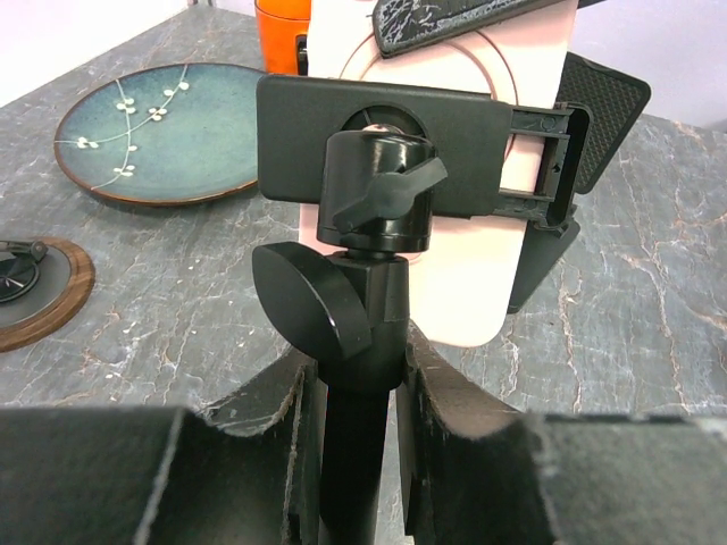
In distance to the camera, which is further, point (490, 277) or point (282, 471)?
point (490, 277)

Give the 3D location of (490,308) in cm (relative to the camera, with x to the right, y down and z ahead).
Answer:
(4.1, 1.2, 15.2)

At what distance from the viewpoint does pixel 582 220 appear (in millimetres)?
373

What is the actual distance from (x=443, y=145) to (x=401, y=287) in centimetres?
3.9

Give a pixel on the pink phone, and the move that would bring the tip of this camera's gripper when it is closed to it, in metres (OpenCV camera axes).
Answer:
[454, 283], offset (0.030, -0.015, 0.002)

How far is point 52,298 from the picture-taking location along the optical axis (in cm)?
28.4

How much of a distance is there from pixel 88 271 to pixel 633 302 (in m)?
0.385

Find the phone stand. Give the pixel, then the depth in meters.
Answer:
(454, 148), 0.111 meters

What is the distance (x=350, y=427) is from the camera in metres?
0.106

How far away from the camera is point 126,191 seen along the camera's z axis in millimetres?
336

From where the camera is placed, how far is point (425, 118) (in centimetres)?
11.1

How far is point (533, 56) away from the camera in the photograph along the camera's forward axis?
12.5cm

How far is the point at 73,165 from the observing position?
34.6cm

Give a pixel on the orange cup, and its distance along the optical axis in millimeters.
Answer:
(280,28), 402 millimeters

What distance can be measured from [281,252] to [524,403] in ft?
0.741

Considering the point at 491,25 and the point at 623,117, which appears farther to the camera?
the point at 623,117

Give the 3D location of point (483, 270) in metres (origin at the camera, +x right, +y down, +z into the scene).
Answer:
(0.038, -0.001, 0.149)

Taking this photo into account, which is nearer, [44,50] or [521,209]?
[521,209]

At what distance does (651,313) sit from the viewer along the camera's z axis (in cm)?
31.5

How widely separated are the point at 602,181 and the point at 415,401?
396 millimetres
